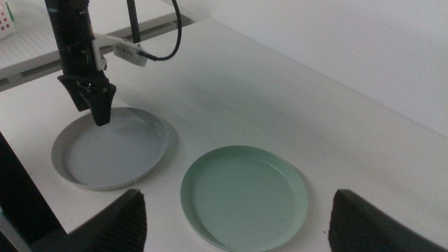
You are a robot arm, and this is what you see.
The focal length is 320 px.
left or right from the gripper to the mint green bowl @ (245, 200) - right
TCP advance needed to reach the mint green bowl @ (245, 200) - 0.296 m
